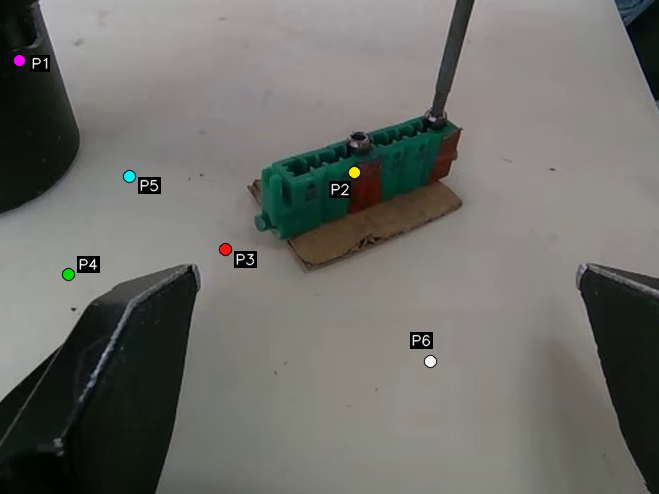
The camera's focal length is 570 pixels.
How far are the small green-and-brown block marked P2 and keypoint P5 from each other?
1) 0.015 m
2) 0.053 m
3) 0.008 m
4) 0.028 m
2
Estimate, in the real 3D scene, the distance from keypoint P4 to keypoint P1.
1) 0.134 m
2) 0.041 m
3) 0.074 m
2
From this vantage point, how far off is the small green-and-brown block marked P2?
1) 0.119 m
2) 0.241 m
1
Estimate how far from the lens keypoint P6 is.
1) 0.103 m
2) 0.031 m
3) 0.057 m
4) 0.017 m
1
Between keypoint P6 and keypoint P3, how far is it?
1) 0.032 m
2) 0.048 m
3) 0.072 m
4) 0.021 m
2
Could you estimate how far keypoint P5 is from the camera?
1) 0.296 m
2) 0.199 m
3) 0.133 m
3
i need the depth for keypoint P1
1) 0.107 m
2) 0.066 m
1
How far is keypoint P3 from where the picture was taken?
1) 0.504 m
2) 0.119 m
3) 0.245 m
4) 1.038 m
2
